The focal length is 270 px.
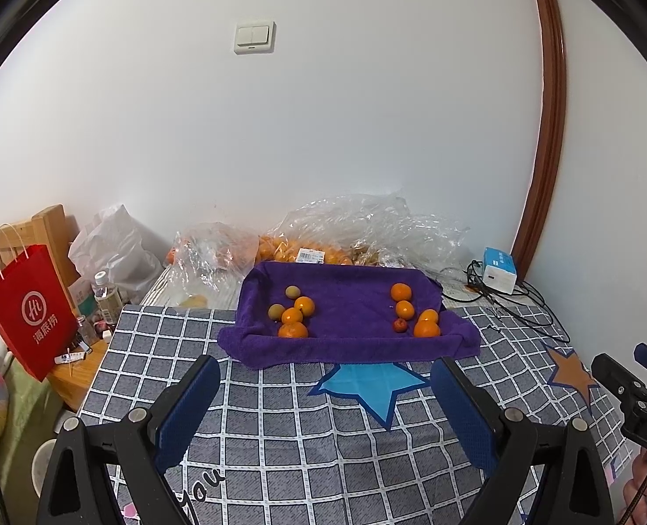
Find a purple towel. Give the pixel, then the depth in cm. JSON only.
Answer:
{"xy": [352, 303], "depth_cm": 47.8}

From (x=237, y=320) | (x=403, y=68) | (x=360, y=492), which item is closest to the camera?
(x=360, y=492)

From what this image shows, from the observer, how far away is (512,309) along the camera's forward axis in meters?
0.501

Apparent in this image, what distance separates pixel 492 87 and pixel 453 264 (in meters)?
0.497

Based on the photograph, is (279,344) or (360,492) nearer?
(360,492)

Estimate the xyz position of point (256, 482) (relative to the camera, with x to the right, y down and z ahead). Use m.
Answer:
(-0.068, 0.215, 0.195)

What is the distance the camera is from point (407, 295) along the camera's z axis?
1.578ft

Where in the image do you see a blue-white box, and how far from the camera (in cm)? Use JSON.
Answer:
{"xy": [499, 270], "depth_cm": 55.4}

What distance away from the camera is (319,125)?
0.549 meters

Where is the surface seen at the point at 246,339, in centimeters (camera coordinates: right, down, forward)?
(-9.9, 9.8, 32.6)

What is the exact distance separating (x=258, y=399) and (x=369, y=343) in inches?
6.48

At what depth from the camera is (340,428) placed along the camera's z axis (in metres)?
0.263

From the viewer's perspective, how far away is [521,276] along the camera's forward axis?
2.246 feet

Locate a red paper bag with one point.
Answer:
[31,307]

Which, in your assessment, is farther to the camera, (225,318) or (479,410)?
(225,318)

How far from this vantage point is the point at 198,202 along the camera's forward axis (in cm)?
61.1

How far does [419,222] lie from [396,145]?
0.618 feet

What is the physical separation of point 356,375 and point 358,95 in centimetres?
55.8

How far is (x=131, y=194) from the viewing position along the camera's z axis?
1.905 ft

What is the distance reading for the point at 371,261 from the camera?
1.853 ft
